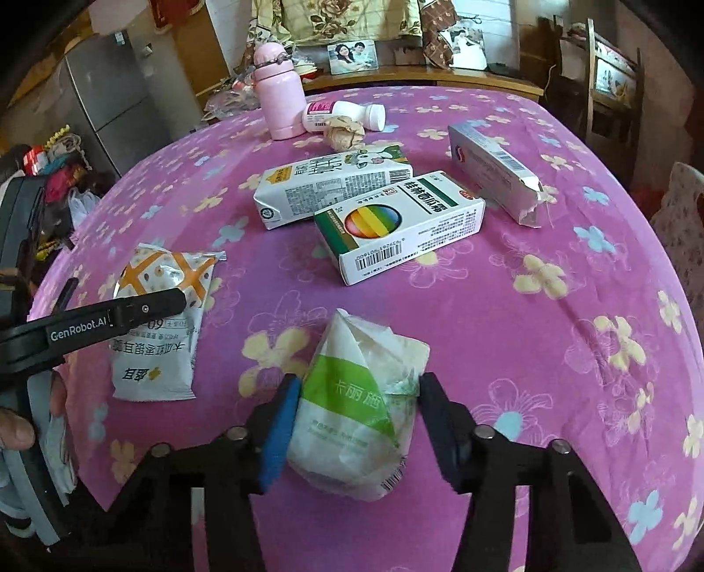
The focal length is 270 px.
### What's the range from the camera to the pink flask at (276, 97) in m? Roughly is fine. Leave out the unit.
0.29

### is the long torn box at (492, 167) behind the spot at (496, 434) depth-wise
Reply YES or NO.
YES

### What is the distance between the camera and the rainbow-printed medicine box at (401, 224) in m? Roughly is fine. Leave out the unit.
0.15

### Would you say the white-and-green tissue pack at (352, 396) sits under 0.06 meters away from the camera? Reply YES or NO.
NO

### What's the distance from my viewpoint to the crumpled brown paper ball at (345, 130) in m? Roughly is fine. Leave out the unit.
0.25

